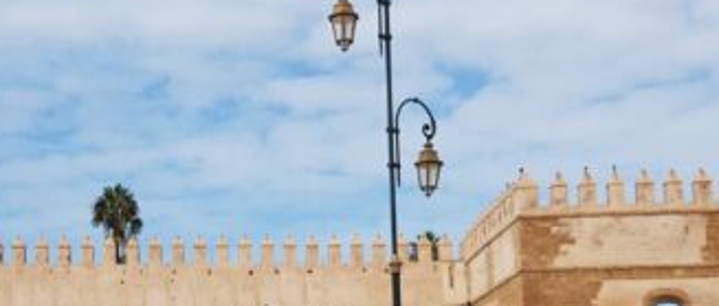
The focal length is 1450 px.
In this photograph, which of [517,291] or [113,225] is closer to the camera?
[517,291]

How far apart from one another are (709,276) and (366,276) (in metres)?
8.53

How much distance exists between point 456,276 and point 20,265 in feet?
36.6

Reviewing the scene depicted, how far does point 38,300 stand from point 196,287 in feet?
13.0

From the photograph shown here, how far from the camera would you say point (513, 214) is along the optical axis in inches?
1301

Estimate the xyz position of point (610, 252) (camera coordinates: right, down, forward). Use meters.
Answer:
(5.50, 2.19, 32.51)

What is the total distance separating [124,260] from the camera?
119ft

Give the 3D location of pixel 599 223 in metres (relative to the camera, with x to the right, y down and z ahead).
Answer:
(5.29, 1.57, 32.66)

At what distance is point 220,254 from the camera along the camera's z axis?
1430 inches

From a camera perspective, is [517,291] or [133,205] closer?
[517,291]

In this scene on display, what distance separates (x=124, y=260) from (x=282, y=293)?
13.4ft

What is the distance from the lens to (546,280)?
3221 centimetres

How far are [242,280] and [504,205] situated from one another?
22.5 ft

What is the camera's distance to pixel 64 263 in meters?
36.0

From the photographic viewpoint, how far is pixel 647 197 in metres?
32.8

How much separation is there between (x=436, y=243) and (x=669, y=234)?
24.3 feet

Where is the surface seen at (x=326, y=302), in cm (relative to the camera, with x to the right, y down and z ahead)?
(-83, 373, 3619)

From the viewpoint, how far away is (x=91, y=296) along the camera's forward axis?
117ft

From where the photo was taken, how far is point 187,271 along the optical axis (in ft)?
119

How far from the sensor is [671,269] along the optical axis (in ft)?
106
